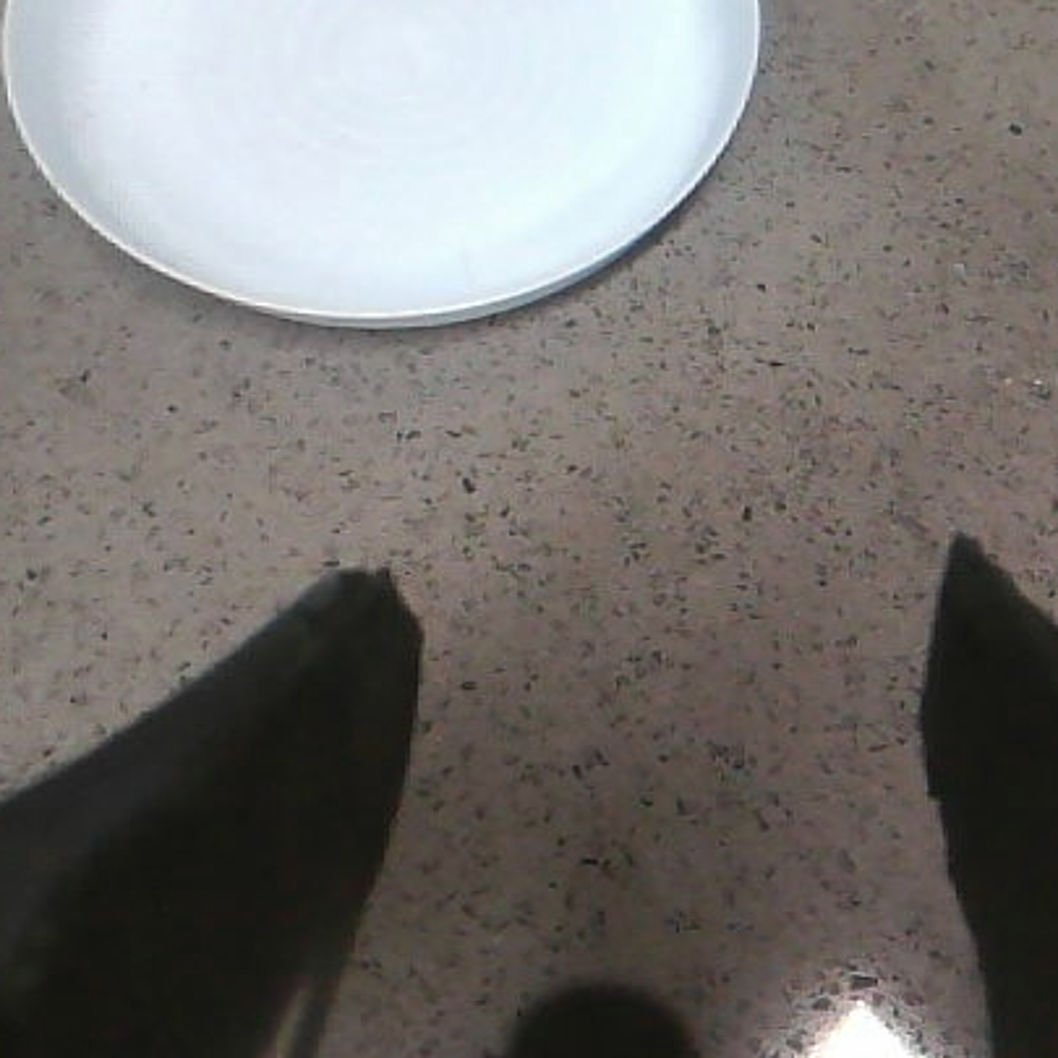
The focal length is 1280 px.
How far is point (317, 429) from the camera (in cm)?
28.8
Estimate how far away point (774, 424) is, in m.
0.295
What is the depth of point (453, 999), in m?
0.236
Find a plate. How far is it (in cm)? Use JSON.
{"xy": [356, 64], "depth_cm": 33.4}
